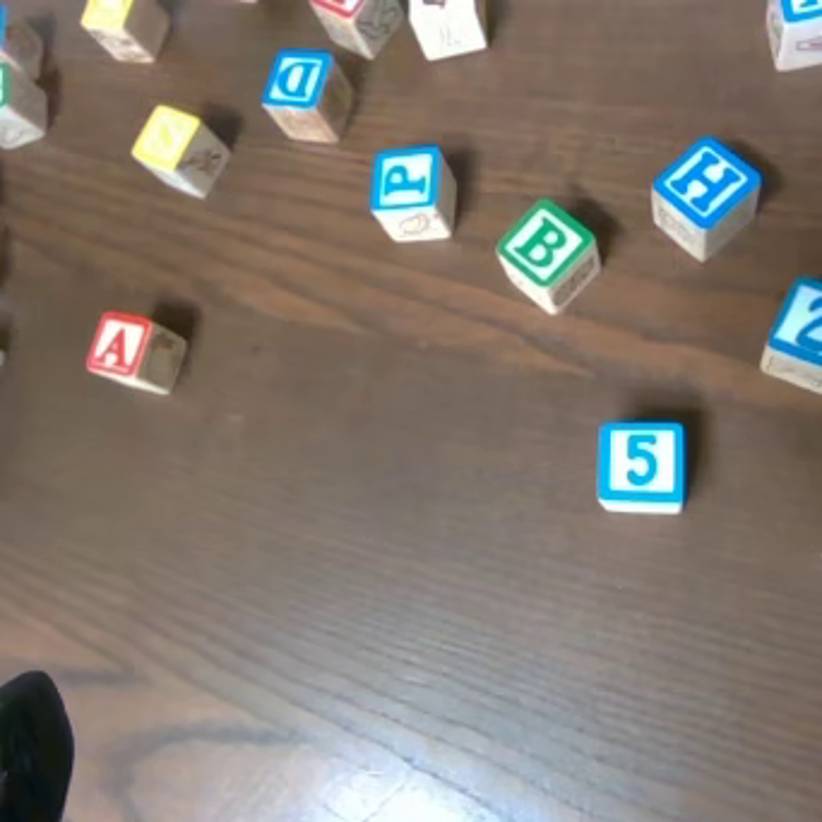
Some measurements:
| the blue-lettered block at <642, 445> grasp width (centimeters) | 3.0 |
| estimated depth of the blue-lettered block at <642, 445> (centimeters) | 28.4 |
